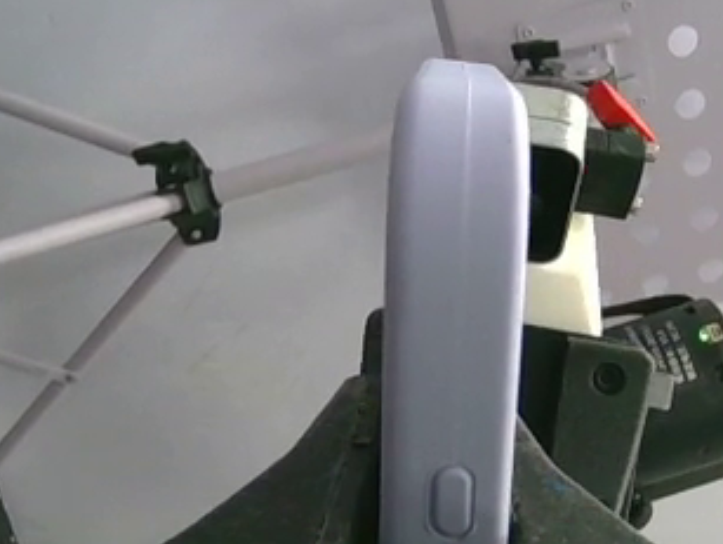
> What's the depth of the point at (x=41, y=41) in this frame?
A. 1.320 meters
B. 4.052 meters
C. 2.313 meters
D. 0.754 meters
D.
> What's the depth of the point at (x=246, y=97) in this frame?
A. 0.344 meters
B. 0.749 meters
B.
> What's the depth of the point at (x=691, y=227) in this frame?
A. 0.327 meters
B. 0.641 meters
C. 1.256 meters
B.
